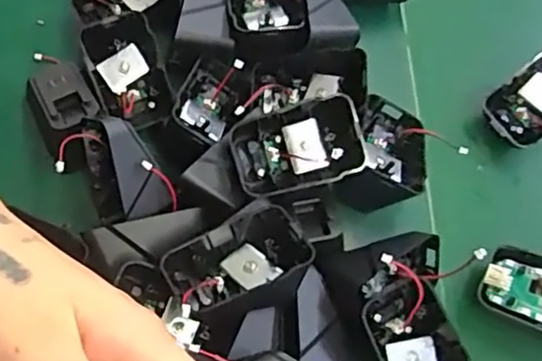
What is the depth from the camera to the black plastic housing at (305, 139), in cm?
35.4
